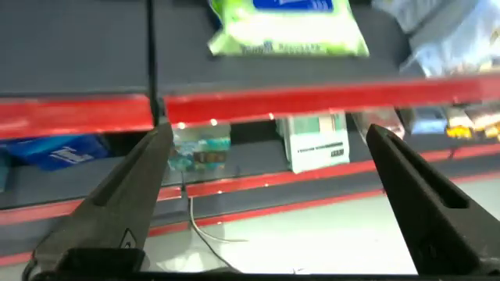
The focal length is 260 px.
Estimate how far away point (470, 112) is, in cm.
86.6
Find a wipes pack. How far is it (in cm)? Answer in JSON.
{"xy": [285, 27], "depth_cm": 29.1}
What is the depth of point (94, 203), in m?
0.077
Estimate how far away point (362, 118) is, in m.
0.801
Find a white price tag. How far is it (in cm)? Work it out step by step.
Location: (316, 140)
Opposite edges: (284, 146), (347, 135)
Apparent size = √((347 − 284)² + (146 − 135)²) = 64 px
True size ≈ 18.8 cm
Distance from the camera = focal length × true size / apparent size = 260 × 18.8 / 64 = 76.4 cm
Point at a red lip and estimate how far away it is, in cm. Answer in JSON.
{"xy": [312, 101], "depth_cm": 33.0}
